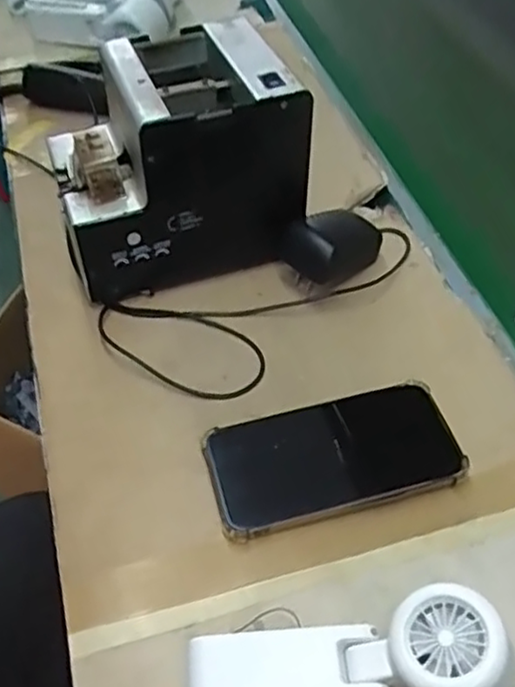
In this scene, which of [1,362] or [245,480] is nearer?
[245,480]

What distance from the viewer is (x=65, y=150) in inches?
22.16

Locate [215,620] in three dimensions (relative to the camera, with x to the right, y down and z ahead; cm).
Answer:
(-2.4, 15.9, 39.0)

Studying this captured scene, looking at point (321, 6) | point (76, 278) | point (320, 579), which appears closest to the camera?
point (320, 579)

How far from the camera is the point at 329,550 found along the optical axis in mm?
421

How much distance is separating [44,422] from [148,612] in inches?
6.16

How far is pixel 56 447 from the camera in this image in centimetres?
46.5

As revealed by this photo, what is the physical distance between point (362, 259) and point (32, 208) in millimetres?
307

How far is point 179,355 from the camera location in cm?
52.5

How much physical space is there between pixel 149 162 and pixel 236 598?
0.292 m

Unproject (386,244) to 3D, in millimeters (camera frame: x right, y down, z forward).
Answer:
(109, -84, 592)

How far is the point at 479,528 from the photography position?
1.401ft

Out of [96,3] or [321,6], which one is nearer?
[96,3]

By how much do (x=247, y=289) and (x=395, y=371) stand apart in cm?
15.1

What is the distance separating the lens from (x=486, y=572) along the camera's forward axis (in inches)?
16.16

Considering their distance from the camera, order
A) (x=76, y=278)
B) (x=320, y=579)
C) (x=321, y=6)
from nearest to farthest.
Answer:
(x=320, y=579) → (x=76, y=278) → (x=321, y=6)

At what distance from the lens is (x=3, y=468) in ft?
3.106

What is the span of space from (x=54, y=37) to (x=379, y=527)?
755 millimetres

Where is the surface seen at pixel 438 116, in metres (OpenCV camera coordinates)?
(0.237, -0.296, 0.922)

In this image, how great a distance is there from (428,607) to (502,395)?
0.192 meters

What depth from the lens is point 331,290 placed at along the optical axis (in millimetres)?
563

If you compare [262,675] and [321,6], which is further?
[321,6]

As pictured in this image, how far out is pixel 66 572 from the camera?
40.8 centimetres
